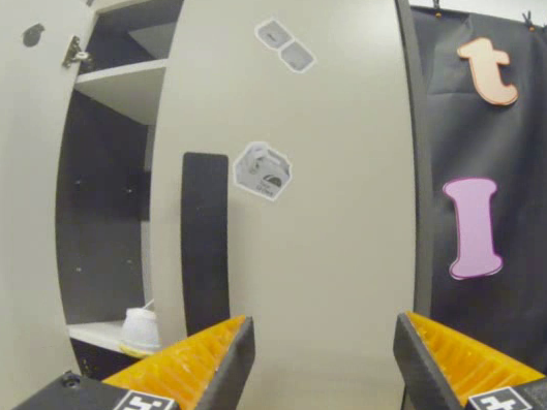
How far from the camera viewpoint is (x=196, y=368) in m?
0.10

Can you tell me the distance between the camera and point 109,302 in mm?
538

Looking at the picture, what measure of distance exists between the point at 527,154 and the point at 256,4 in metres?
0.87

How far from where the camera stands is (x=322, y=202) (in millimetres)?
310

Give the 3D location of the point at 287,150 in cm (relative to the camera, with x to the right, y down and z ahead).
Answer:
(1.3, -5.8, 30.6)

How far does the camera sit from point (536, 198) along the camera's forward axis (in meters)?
0.72

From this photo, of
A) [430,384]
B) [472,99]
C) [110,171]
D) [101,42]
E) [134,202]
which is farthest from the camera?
[472,99]

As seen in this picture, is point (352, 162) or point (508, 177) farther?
point (508, 177)

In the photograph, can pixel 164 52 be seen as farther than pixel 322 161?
Yes

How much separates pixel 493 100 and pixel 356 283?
850mm

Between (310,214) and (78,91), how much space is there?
452 millimetres

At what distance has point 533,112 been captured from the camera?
73.9 cm

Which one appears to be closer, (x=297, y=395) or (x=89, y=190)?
(x=297, y=395)

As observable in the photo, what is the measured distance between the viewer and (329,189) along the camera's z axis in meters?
0.31

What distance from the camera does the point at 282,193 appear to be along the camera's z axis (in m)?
0.30

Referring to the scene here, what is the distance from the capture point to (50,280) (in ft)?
1.29

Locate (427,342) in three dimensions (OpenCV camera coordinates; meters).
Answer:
(0.059, 0.063, 0.111)

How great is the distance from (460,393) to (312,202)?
24.5cm

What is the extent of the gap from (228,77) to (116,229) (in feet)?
1.43

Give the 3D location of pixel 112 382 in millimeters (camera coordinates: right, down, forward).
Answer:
(-56, 68, 86)

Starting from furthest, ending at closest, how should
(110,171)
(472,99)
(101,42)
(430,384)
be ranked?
(472,99) → (110,171) → (101,42) → (430,384)

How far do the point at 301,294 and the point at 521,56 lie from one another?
3.776 ft

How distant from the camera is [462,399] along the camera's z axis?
0.07m
